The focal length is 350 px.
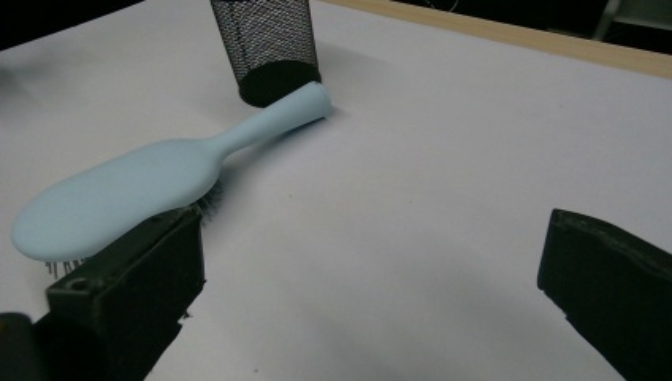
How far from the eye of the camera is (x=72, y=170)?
292mm

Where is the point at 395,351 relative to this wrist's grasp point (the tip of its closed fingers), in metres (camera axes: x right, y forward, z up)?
(0.020, 0.054, -0.071)

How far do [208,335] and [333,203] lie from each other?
0.11 meters

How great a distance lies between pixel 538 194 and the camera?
0.22 m

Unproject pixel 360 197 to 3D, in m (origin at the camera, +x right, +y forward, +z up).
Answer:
(0.017, 0.234, -0.005)

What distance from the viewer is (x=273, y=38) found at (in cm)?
28.0

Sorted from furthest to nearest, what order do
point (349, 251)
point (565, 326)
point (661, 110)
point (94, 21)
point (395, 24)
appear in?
point (94, 21) → point (395, 24) → point (661, 110) → point (349, 251) → point (565, 326)

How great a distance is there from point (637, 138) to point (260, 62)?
0.29 m

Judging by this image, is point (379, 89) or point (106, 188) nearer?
point (106, 188)

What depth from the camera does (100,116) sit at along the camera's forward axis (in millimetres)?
346

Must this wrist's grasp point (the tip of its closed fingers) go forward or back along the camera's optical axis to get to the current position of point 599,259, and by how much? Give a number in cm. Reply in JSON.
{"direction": "back", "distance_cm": 4.1}

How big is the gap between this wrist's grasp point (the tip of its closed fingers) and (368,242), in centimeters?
10.2

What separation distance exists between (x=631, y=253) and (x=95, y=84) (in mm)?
486

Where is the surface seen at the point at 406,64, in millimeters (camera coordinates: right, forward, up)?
(71, 346, 127)

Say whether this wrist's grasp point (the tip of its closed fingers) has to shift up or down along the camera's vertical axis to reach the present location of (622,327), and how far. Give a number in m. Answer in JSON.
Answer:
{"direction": "down", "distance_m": 0.020}

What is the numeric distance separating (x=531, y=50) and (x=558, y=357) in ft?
1.03

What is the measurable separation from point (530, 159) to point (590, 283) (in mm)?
187

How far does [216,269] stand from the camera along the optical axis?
21.0 cm

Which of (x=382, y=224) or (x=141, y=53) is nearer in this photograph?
(x=382, y=224)

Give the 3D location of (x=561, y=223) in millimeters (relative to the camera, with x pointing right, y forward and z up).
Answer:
(53, 80, -8)

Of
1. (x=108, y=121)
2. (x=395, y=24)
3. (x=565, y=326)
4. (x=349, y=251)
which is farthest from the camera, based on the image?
(x=395, y=24)

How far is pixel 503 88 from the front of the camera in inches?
11.84

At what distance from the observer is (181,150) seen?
234mm

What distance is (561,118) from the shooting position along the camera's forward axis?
0.869 ft

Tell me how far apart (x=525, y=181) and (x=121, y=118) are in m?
0.36

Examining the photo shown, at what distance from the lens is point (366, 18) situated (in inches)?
16.84
